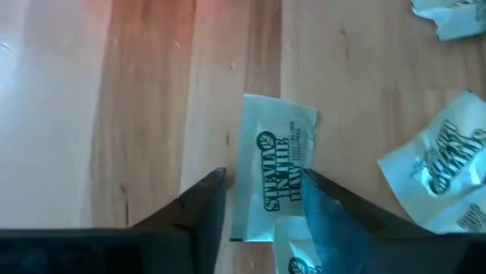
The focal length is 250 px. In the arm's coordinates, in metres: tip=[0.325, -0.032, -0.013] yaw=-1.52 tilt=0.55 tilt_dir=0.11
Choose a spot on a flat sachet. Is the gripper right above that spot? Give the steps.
Flat sachet: pixel (277, 152)
Spot straight below the gripper: (267, 182)
Offset right in the image ≈ 0.005 m
Offset up in the image ≈ 0.013 m
Image right, in the arm's axes = (cos(yaw), sin(yaw)) = (cos(-1.52), sin(-1.52)) = (0.051, -0.999)
Image up, in the arm's axes = (-sin(yaw), cos(yaw)) = (0.999, 0.051)
Move = offset right * image right + offset up * image up = 0.005 * (0.051, -0.999) + 0.013 * (0.999, 0.051) = (0.013, -0.004) m
Goal = tip + move = (0.325, -0.032) + (0.013, -0.004) = (0.338, -0.036) m
Length of the move = sqrt(0.013^2 + (-0.004)^2) = 0.014 m
Lined up (within 0.02 m)? 0.014 < 0.02, so yes
